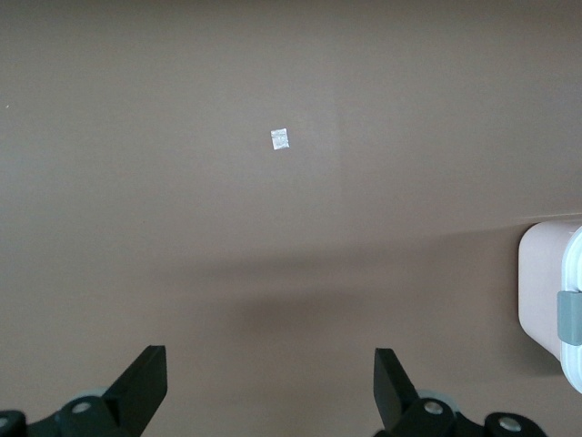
Say the depth of pixel [158, 103].

Around 20.9 in

Need depth of pixel [59, 52] from the camera.

Around 20.5 in

Please tell me the depth of pixel [367, 147] as seen from the camera.

Around 21.2 in

